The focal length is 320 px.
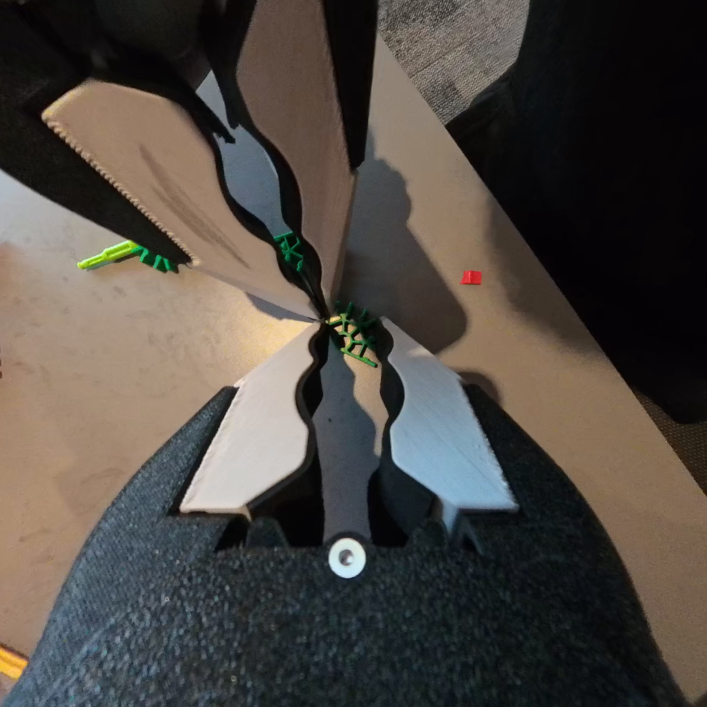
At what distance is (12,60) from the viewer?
0.055 metres

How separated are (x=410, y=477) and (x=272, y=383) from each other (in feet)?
0.161

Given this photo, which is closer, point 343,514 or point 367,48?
point 367,48

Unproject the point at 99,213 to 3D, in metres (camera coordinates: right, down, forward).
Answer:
(-0.061, -0.034, 0.076)

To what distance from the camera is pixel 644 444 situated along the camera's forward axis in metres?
0.149

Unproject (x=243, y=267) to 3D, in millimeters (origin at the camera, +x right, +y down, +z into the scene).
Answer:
(-36, -28, 103)

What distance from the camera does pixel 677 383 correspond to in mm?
196

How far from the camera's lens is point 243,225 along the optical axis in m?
0.094

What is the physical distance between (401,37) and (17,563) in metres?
1.319

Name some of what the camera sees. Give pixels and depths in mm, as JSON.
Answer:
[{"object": "small red block", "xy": [471, 278], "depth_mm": 153}, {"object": "lime-green rod", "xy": [107, 256], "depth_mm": 156}]

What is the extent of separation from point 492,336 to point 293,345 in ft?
0.321

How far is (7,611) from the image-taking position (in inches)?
5.99

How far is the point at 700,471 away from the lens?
0.199m

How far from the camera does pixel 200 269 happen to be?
0.324 ft

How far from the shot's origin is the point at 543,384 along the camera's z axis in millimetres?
152

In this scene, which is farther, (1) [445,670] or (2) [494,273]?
(2) [494,273]

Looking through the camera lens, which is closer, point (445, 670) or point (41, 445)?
point (445, 670)

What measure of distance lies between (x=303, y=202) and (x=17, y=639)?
0.243m
